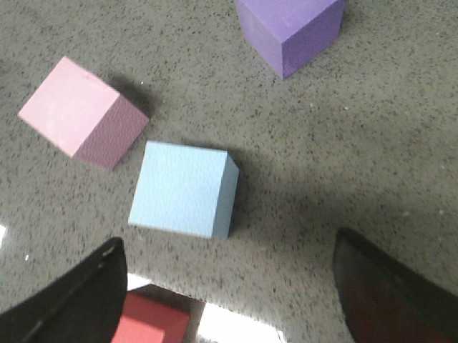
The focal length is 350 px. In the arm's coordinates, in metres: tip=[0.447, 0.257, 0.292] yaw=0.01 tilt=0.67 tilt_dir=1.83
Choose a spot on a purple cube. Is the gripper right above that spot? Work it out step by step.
Purple cube: at (288, 31)
Spot straight below the gripper: (276, 262)
Offset right in the picture ≈ 0.024 m
Offset up in the picture ≈ 0.159 m
Picture right, in the arm's axes = (cos(yaw), sin(yaw)) = (cos(0.01), sin(0.01)) = (1.000, 0.010)
Picture up, in the arm's axes = (-sin(yaw), cos(yaw)) = (-0.010, 1.000)
Move = offset right × picture right + offset up × picture up = 0.024 × (1.000, 0.010) + 0.159 × (-0.010, 1.000) = (0.022, 0.159) m
New position = tip + move = (0.447, 0.257) + (0.022, 0.159) = (0.469, 0.416) m
Length of the move = √(0.022² + 0.159²) = 0.161 m
Lined up (within 0.02 m)? 0.161 ≥ 0.02, so no
